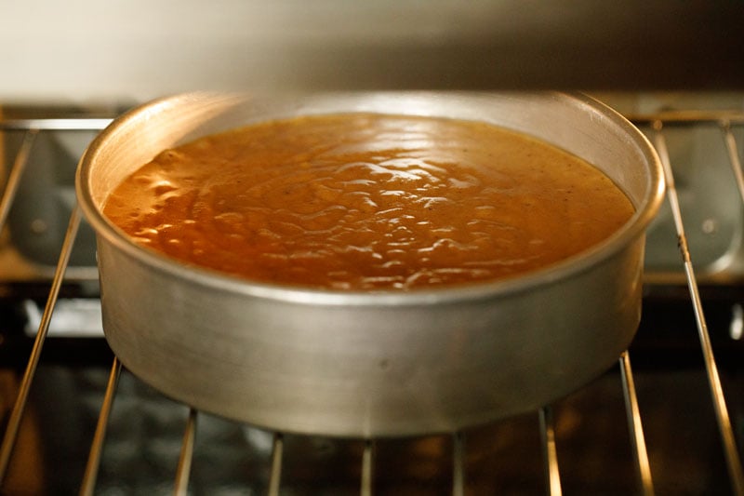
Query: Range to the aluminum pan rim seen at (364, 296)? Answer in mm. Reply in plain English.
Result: Its depth is about 534 mm.
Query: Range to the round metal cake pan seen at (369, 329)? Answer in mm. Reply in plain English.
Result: Its depth is about 544 mm.
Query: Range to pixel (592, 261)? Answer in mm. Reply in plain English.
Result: Its depth is about 565 mm.
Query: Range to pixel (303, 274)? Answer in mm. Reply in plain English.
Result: Its depth is about 640 mm.
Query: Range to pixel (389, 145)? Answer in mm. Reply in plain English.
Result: Its depth is about 792 mm.
